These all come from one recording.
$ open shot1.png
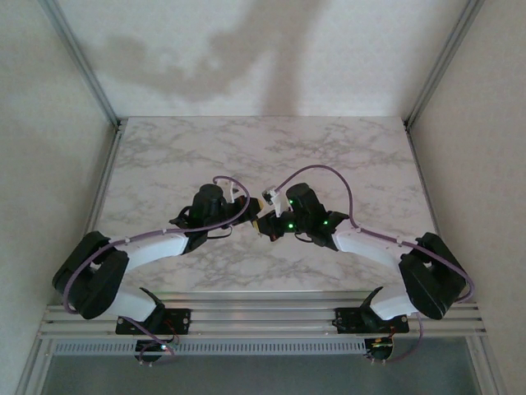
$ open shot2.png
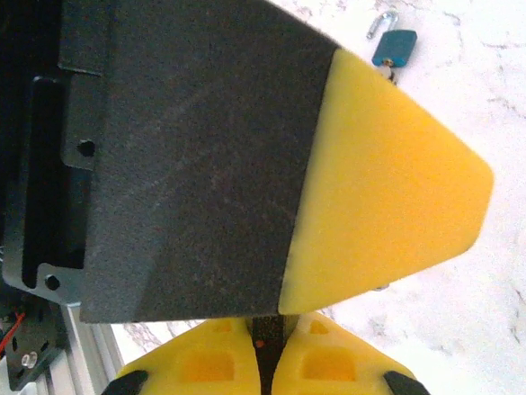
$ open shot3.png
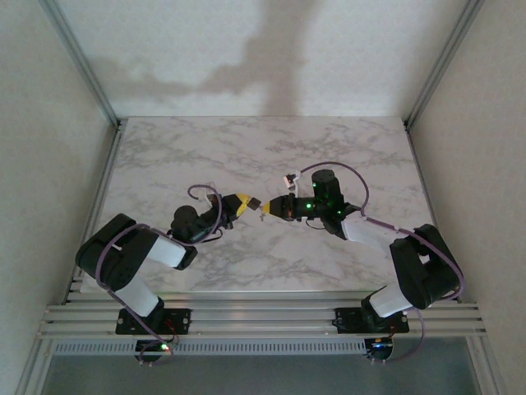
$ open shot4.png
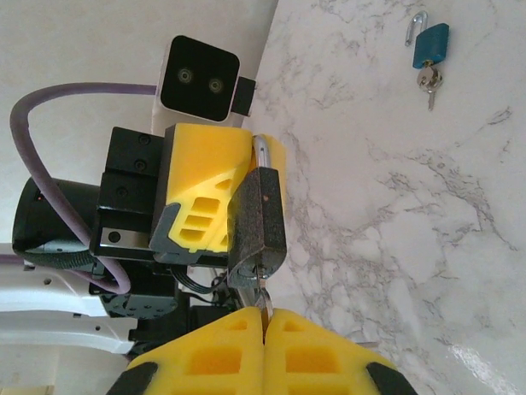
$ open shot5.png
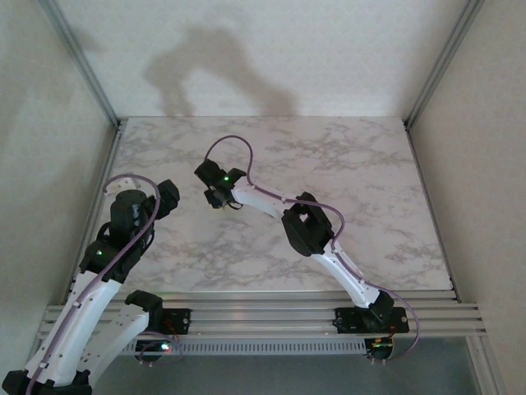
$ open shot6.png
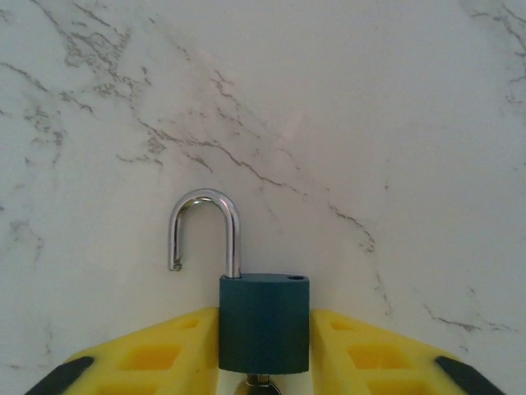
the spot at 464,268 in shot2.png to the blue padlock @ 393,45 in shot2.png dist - 159 millimetres
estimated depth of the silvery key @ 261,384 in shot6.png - 91 millimetres
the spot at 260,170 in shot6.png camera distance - 96 millimetres
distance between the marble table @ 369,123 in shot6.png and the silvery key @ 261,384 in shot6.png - 82 millimetres
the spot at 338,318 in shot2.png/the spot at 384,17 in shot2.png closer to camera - the spot at 338,318 in shot2.png
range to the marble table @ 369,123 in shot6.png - 97 millimetres
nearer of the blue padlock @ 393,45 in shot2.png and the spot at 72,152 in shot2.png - the spot at 72,152 in shot2.png
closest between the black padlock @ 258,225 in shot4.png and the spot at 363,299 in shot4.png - the black padlock @ 258,225 in shot4.png
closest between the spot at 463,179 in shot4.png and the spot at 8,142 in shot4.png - the spot at 463,179 in shot4.png
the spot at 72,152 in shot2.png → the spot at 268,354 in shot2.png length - 54 millimetres
